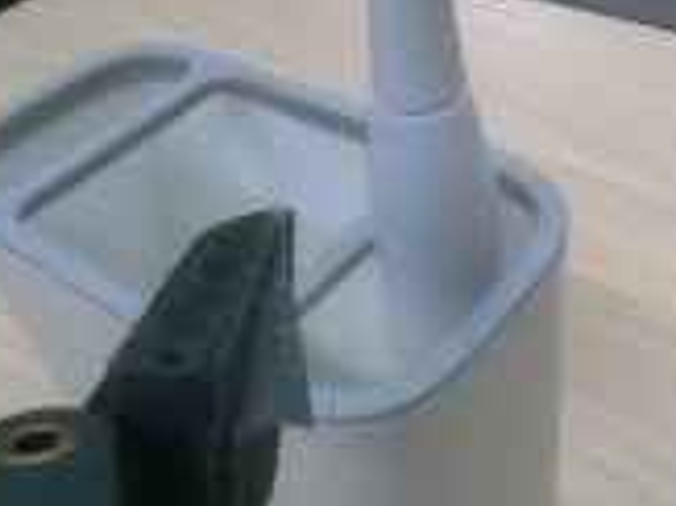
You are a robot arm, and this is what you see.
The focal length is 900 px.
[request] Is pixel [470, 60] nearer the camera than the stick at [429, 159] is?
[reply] No
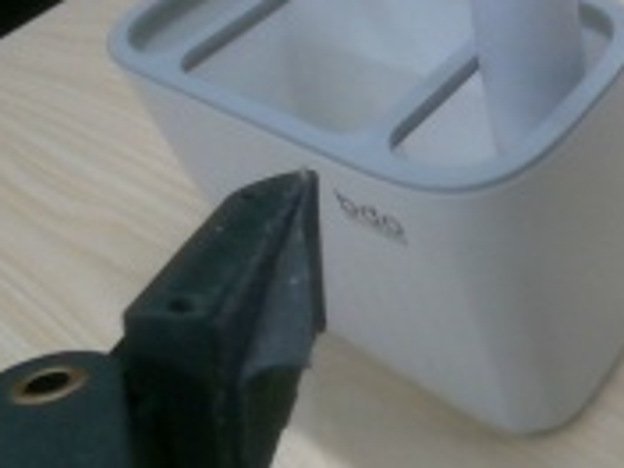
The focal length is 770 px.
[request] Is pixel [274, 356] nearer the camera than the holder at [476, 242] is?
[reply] Yes
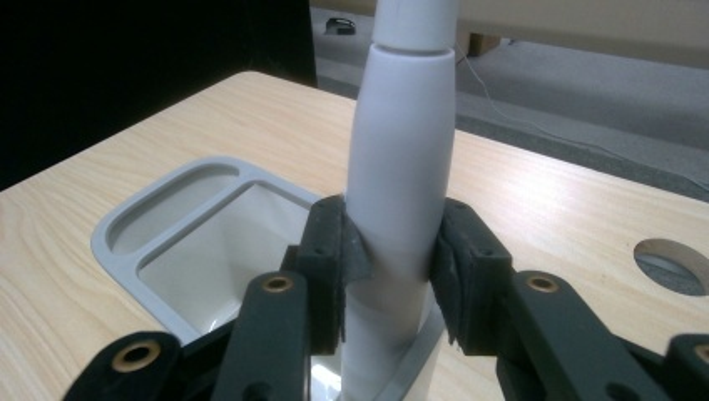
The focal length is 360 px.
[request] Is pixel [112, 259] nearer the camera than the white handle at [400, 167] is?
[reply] No
